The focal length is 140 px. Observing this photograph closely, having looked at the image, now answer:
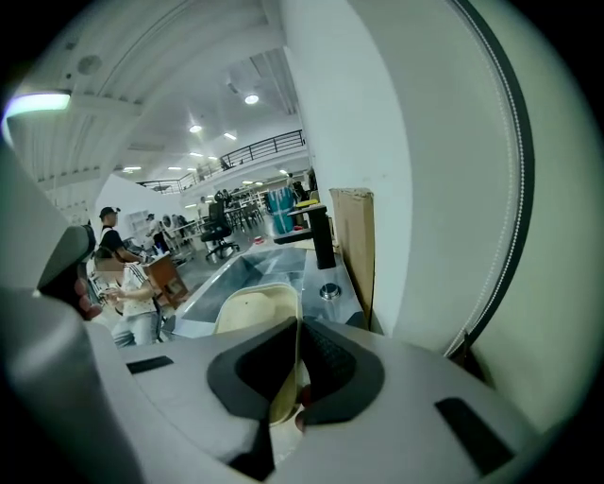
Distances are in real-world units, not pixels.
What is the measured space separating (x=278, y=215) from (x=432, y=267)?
278.6 cm

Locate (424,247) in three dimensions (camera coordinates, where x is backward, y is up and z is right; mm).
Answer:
(-118, -4, 122)

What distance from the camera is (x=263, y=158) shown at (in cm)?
554.0

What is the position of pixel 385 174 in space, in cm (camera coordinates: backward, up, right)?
(-14.5, 8.1, 9.7)

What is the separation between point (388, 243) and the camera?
17.7cm

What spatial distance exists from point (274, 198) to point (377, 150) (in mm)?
2714

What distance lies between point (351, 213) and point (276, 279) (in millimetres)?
473

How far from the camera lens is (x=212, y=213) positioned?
97.68 inches

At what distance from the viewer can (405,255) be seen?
137 millimetres

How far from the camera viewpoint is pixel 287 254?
25.46 inches

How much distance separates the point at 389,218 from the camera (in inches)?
6.39

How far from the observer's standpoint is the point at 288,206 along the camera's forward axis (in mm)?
2776

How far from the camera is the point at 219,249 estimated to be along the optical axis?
2621 mm

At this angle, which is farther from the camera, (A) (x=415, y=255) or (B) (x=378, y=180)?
(B) (x=378, y=180)

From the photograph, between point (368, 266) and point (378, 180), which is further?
point (368, 266)

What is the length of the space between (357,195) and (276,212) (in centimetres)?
265.0

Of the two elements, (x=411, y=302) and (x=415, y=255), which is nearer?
(x=415, y=255)
